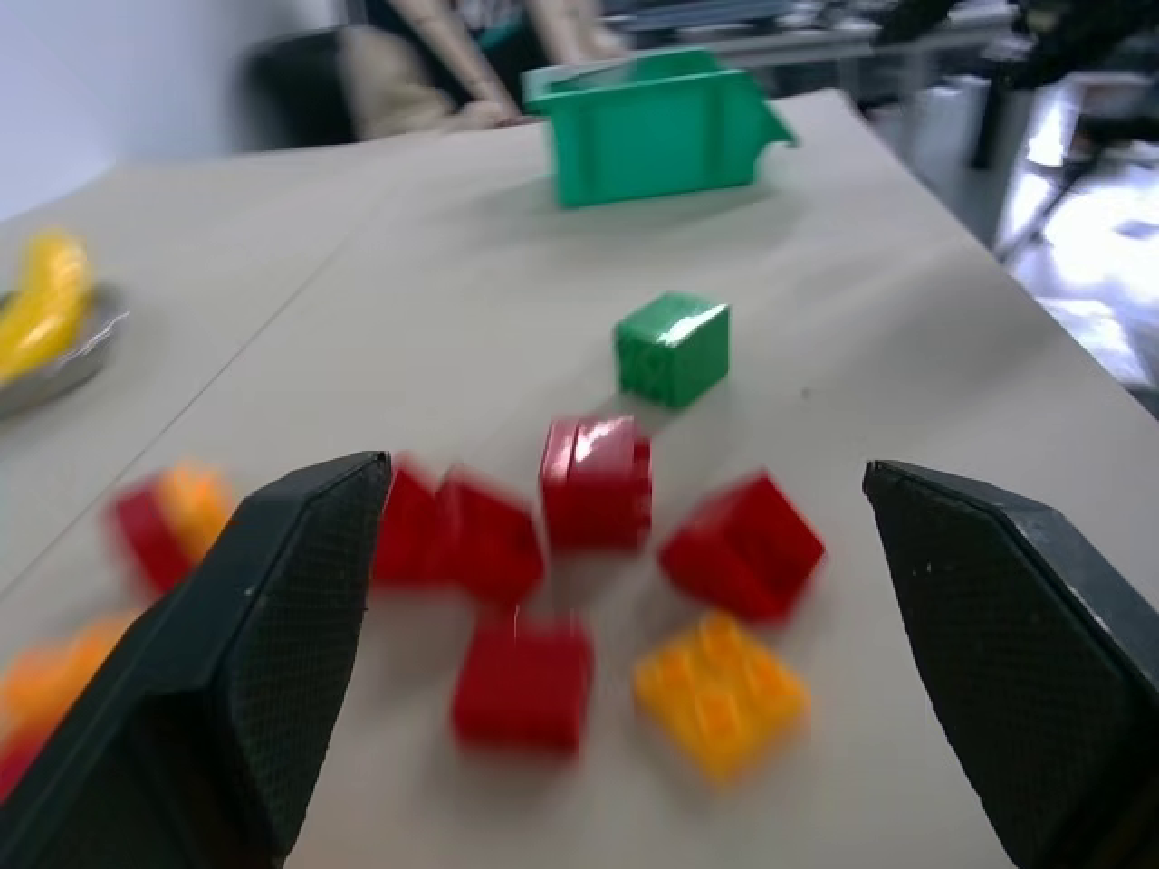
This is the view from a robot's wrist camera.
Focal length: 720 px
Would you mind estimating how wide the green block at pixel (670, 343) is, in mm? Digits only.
49
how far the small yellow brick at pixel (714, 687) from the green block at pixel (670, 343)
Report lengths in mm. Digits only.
144
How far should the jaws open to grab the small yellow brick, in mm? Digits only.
34
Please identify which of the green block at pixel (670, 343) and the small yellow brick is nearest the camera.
small yellow brick
